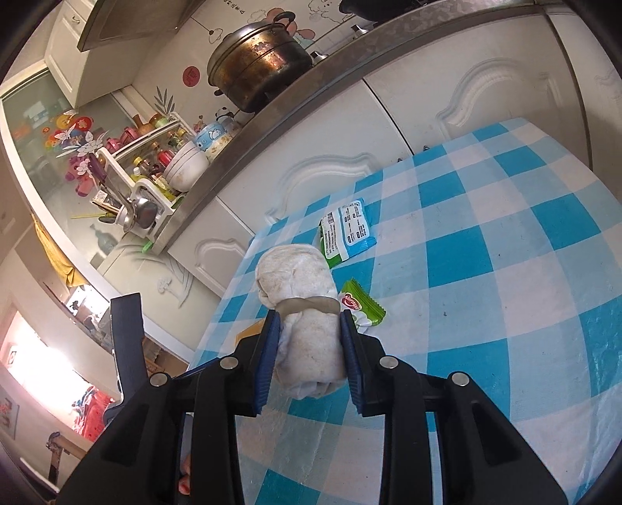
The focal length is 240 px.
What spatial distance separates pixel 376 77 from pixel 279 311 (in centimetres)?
36.4

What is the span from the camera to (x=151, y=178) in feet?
1.95

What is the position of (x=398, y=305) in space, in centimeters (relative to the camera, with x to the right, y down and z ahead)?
(7.0, 4.0, 18.5)

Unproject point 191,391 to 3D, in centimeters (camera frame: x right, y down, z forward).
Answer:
(-4.2, 4.7, 6.6)

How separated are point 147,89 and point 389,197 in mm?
1330

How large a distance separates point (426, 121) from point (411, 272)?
0.28 m

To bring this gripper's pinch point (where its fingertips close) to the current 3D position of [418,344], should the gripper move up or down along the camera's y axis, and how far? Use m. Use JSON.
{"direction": "down", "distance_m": 0.025}

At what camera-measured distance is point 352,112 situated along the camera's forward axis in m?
0.34

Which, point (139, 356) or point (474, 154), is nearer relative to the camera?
point (139, 356)

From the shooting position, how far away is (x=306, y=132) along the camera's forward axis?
380 millimetres

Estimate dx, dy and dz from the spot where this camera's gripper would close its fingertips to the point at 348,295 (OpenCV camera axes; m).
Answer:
(0.029, -0.004, 0.071)

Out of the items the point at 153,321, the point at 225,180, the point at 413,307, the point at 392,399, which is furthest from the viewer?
the point at 153,321

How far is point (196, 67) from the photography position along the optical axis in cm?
70.3

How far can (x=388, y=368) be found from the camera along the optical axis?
0.07 meters

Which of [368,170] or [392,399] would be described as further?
[368,170]

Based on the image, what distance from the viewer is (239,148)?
15.77 inches

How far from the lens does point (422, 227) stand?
8.98 inches

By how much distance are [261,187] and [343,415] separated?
17.69 inches

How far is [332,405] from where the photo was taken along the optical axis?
0.513 ft

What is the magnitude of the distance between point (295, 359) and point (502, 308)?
5.40 inches

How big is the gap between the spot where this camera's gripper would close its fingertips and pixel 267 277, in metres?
0.04

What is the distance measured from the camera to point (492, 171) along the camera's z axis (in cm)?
20.3

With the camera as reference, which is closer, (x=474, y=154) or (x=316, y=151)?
(x=474, y=154)

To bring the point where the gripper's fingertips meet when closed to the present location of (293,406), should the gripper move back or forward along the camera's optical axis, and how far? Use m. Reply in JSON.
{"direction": "forward", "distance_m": 0.047}

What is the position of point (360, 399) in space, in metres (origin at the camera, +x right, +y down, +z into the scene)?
(0.015, 0.045, 0.065)

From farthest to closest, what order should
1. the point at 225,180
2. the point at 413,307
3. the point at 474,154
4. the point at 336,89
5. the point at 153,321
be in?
1. the point at 153,321
2. the point at 225,180
3. the point at 336,89
4. the point at 474,154
5. the point at 413,307

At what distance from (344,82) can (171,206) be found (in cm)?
55.3
